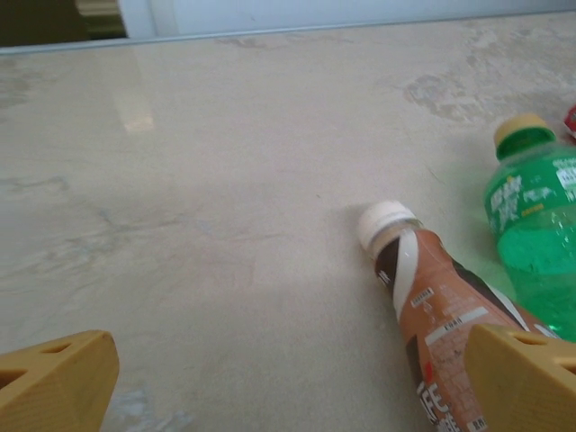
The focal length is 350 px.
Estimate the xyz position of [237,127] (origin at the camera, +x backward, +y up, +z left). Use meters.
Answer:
(-0.282, 0.069, 0.038)

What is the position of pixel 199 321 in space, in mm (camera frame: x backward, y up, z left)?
(-179, -55, 43)

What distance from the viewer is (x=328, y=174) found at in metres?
0.250

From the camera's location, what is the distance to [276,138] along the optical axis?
274 mm

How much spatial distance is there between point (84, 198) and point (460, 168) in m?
0.264

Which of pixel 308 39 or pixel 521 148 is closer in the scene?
pixel 521 148

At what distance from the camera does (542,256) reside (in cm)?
16.4

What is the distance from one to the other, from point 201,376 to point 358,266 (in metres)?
0.101

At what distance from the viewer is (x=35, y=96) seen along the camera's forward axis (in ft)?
0.997

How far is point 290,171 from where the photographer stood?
251 mm

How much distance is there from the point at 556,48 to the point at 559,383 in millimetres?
466

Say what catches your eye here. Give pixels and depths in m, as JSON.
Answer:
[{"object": "green bottle", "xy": [535, 234], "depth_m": 0.167}, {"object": "white cap", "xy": [385, 221], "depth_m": 0.185}]

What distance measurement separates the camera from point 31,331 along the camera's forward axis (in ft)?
0.568

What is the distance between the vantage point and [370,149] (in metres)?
0.268

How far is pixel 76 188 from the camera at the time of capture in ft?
0.773

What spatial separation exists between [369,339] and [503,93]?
0.929ft

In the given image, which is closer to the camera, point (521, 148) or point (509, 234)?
point (509, 234)

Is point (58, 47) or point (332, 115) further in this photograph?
point (58, 47)
